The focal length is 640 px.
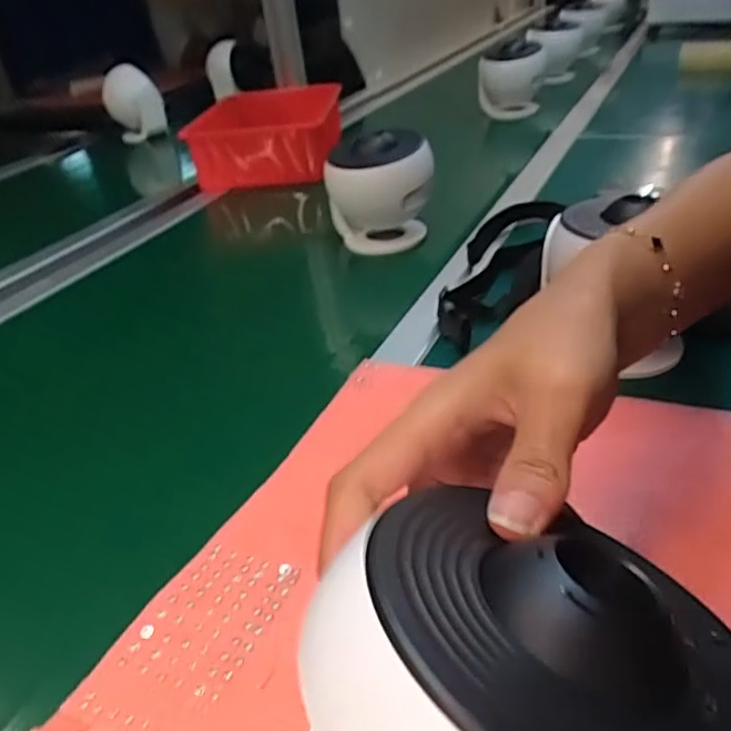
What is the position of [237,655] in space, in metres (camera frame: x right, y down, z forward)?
(-0.060, 0.136, 0.301)

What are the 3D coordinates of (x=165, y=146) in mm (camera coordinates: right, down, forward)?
(-439, -481, 1463)

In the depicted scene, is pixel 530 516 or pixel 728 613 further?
pixel 728 613

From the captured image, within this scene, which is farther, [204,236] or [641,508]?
[204,236]

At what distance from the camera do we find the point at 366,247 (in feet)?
2.43

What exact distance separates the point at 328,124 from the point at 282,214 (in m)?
0.35

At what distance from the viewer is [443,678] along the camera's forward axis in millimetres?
113

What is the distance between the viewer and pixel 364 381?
1.581ft

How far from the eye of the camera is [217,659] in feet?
0.98

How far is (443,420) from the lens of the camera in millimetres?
198

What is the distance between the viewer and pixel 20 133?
1.50 m

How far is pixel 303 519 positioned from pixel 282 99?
96.7cm

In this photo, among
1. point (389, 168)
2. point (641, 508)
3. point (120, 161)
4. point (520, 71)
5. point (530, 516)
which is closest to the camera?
point (530, 516)

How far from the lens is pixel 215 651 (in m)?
0.30

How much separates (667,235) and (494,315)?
29.1 centimetres

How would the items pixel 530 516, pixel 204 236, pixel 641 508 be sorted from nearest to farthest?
pixel 530 516, pixel 641 508, pixel 204 236

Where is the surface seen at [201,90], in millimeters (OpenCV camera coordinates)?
(-400, -673, 1625)

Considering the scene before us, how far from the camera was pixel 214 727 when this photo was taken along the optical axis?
10.73 inches

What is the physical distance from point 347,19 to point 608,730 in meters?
1.74

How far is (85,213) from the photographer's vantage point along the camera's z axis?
4.546 ft

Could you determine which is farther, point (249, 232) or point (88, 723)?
point (249, 232)

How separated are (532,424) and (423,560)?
0.06 meters

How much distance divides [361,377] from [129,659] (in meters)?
0.25
